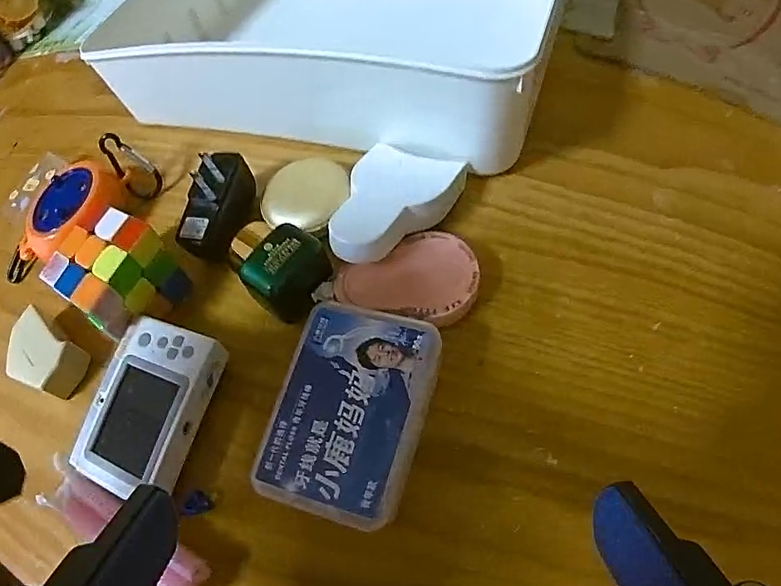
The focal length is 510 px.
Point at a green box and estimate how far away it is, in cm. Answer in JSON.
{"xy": [286, 266], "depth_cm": 26.6}
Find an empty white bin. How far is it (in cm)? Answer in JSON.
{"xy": [347, 29], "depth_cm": 38.2}
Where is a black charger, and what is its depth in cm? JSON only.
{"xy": [214, 204], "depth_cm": 29.0}
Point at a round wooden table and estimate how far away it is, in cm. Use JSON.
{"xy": [586, 418], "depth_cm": 25.6}
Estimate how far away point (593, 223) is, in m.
0.295
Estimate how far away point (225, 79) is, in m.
0.275
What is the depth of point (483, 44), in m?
0.359
